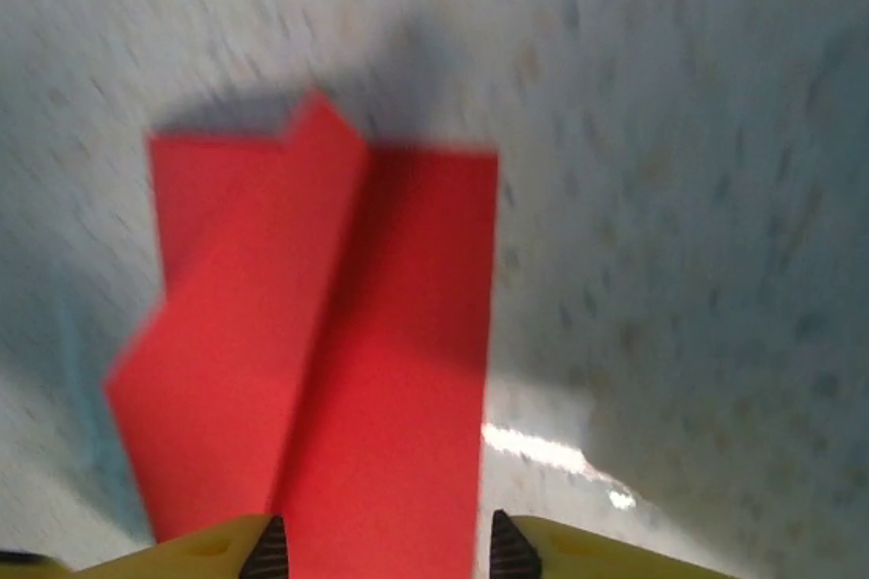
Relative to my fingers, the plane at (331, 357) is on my left.
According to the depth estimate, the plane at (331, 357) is 0.132 metres from the camera.
